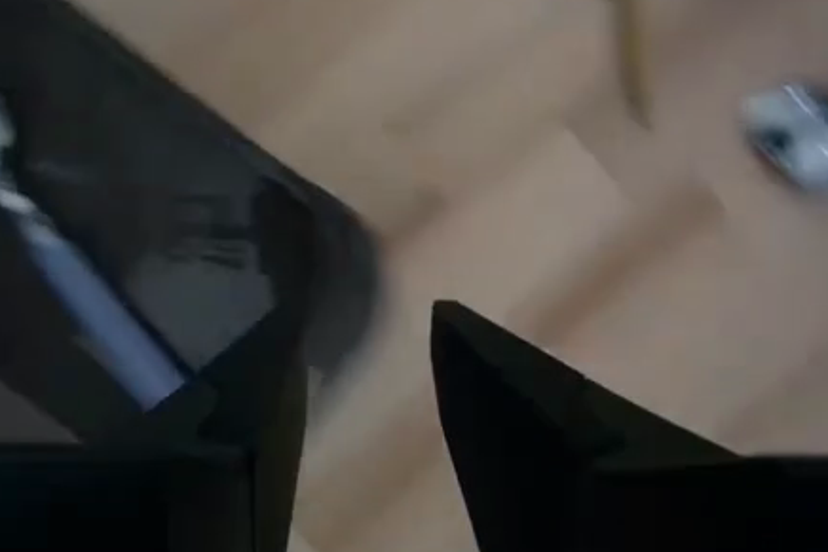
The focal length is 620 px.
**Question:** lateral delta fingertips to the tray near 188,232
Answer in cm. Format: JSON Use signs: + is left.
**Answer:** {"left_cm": 5.9}

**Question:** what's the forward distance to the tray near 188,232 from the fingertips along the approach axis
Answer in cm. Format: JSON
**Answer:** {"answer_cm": 10.8}

